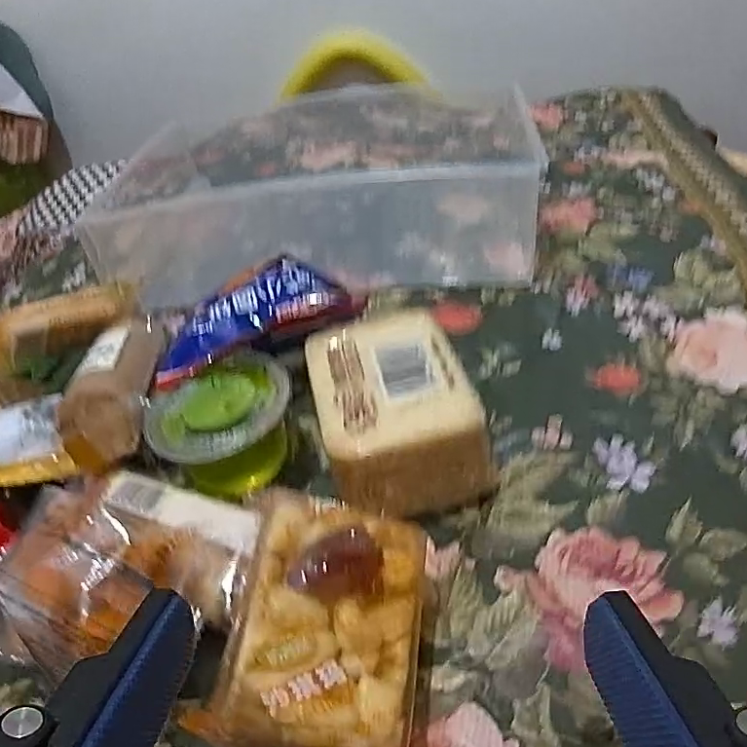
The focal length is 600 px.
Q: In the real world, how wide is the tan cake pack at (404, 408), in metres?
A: About 0.055 m.
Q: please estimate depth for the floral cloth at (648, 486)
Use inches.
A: About 8.0 in.
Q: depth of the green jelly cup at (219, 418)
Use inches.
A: About 8.4 in.
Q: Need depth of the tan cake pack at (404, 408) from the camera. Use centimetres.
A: About 20.5 cm.
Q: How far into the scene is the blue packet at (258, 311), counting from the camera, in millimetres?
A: About 255 mm.
